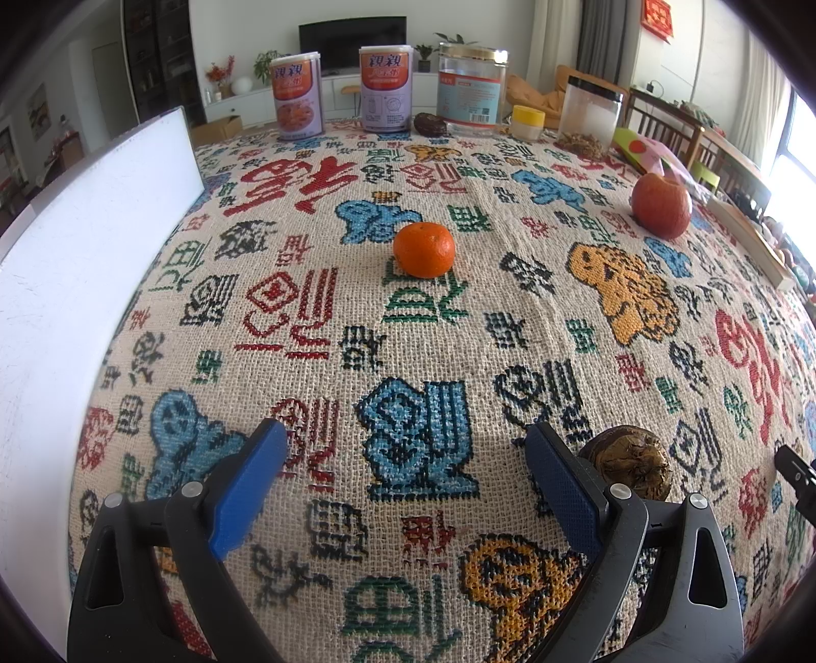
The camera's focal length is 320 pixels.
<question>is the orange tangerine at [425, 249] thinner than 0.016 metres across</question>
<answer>Nope.</answer>
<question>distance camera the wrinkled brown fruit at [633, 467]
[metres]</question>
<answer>About 0.078 metres from the camera.</answer>
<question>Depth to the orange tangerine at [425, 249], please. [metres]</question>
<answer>Roughly 0.153 metres from the viewpoint.</answer>
